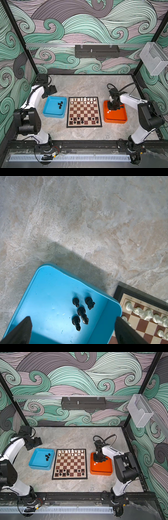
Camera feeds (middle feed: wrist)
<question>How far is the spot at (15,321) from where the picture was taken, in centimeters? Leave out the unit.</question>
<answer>20.0</answer>
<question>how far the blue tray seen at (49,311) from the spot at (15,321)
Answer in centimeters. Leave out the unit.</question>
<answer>7.6</answer>
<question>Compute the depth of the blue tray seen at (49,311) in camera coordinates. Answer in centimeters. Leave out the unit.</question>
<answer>22.1</answer>
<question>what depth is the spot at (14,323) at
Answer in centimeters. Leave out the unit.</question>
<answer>19.9</answer>
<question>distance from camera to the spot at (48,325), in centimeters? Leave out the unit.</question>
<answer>22.2</answer>
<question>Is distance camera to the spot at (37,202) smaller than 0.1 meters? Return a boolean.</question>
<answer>False</answer>
